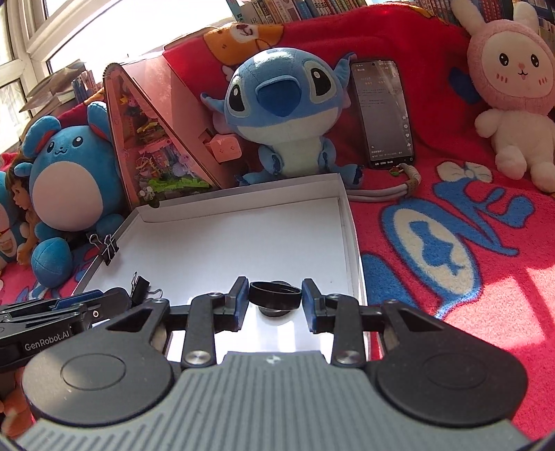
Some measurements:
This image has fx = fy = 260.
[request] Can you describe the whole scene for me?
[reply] A black gripper holds a small dark round object over a white tray with a few small items in it. Around the tray are plush toys and a phone-like device, all on a bright red cloth with a blue pattern. Books and a bright window can be seen in the background.
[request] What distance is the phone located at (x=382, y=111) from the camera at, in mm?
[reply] 325
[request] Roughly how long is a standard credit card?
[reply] About 8.6 centimetres
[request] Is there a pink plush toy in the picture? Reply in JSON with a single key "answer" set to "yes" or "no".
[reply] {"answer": "yes"}
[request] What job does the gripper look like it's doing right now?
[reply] It seems to be picking up or placing a small dark round object over a white tray.
